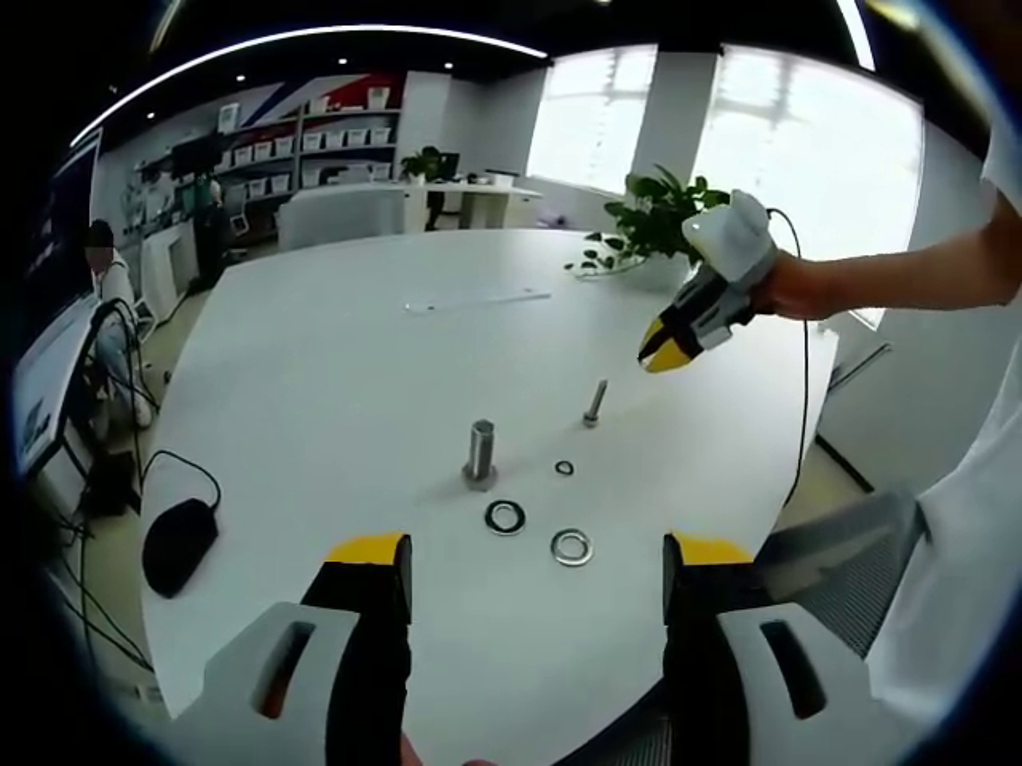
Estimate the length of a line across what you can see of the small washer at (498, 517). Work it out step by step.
True span ≈ 3.5 cm
Edge pixels: (484, 517), (524, 517)
Apparent span = 524 − 484 = 40 px
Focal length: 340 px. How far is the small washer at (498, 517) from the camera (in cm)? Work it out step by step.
Depth = focal length × true span ÷ apparent span = 340 × 3.5 ÷ 40 = 29.8 cm
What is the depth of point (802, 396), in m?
0.585
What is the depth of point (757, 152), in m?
1.724
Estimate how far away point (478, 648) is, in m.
0.184
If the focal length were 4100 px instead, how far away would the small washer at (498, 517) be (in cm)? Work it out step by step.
Depth = focal length × true span ÷ apparent span = 4100 × 3.5 ÷ 40 = 358.8 cm
